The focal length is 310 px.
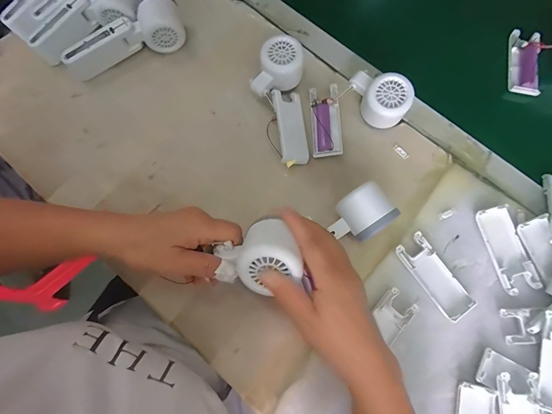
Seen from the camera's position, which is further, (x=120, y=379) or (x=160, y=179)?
(x=160, y=179)

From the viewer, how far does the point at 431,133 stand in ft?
1.397

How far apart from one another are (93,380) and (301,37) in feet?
1.581

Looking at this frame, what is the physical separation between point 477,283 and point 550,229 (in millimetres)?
108

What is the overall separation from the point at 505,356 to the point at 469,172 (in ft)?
0.725

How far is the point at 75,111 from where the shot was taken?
43.1 cm

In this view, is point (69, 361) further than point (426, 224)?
No

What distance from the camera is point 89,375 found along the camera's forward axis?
22.0cm

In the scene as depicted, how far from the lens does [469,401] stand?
13.29 inches

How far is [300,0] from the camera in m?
0.879

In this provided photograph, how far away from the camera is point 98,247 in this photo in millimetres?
258

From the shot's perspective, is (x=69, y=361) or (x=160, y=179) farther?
(x=160, y=179)

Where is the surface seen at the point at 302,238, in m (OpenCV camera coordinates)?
(0.023, 0.028, 0.272)

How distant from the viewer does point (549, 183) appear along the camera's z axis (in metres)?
0.399

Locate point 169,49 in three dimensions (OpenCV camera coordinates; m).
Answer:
(-0.157, -0.231, 0.449)

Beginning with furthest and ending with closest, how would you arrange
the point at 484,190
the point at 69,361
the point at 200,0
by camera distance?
the point at 200,0 → the point at 484,190 → the point at 69,361

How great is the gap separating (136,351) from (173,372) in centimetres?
3.6

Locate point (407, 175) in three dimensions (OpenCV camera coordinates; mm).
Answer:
(177, -43, 413)

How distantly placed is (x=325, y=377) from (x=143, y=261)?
9.35 inches

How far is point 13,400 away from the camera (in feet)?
0.618

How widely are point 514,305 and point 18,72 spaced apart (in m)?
0.730

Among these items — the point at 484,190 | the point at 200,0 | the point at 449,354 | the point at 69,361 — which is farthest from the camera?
the point at 200,0

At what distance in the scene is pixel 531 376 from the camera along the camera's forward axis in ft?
1.095
